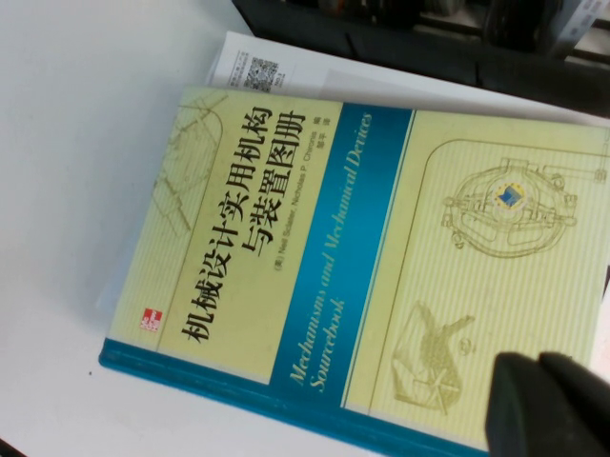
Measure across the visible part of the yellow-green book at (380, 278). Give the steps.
True size ≈ 26.6 cm
Endpoints: (134, 254), (600, 301)
Size in pixels = √((600 − 134)² + (301 − 254)²) = 468 px
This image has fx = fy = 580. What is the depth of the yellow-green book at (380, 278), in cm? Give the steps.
Distance = focal length × true size ÷ size in pixels = 580 × 26.6 ÷ 468 = 33.0 cm
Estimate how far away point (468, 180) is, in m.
0.32
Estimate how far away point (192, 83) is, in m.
0.46
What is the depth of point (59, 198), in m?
0.47
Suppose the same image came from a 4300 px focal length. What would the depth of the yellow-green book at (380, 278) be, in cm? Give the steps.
Distance = focal length × true size ÷ size in pixels = 4300 × 26.6 ÷ 468 = 244.4 cm
